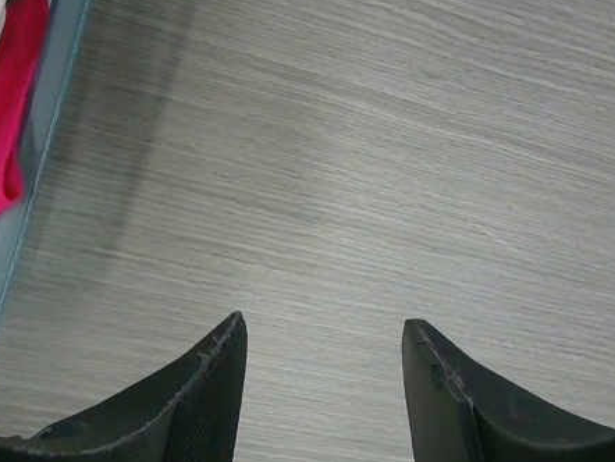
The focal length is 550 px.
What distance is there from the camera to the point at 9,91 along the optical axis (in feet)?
0.682

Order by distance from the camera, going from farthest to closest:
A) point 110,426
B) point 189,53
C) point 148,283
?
point 148,283
point 189,53
point 110,426

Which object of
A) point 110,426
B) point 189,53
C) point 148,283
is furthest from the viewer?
point 148,283

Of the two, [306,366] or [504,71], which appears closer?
[504,71]

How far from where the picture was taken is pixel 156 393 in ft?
0.301

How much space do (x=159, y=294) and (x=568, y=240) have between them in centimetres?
22.8

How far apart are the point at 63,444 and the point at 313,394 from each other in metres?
0.257

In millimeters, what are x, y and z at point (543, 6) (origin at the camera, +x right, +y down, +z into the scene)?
(119, -113, 273)

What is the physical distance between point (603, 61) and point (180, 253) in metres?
0.243

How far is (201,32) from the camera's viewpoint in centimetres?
26.4

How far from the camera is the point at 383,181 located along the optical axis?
0.286 m

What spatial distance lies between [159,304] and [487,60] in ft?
0.694

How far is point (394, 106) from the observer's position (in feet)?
0.913

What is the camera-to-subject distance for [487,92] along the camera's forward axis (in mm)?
280

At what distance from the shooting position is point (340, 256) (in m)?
0.293

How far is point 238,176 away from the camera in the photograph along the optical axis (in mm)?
280

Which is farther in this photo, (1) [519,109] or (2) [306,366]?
(2) [306,366]

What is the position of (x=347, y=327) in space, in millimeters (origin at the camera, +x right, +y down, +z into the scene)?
(22, 54, 303)

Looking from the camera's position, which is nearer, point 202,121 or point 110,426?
point 110,426

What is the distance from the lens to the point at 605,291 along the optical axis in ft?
1.018

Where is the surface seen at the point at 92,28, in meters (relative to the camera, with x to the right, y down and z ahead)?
(-0.098, -0.092, 0.260)

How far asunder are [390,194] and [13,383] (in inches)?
8.85

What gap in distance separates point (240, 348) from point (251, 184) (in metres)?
0.155
